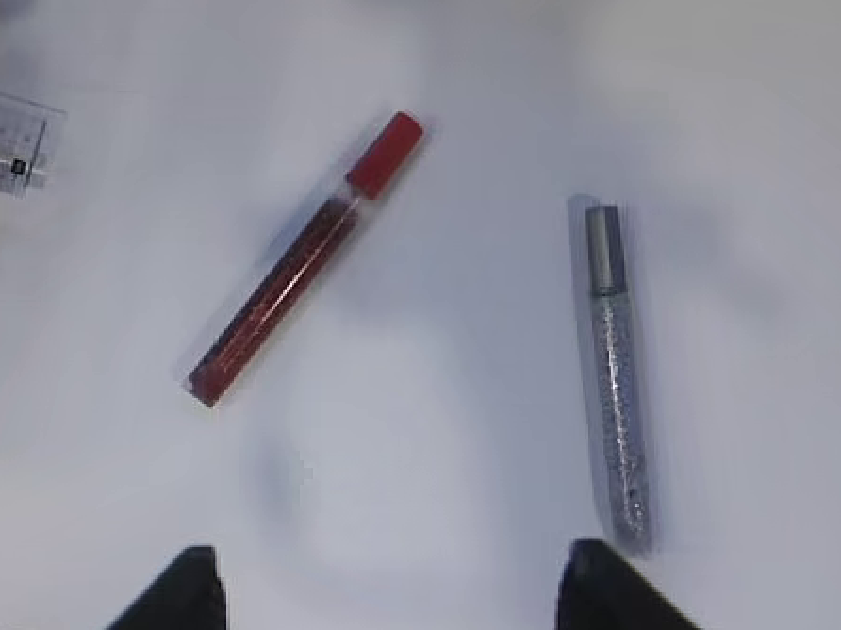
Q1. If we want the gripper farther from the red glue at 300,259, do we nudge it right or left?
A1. Right

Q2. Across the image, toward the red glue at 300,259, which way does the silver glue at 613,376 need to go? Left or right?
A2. Left

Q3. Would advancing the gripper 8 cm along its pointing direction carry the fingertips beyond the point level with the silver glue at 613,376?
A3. Nope

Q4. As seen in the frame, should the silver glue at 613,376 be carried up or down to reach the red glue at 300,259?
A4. Up

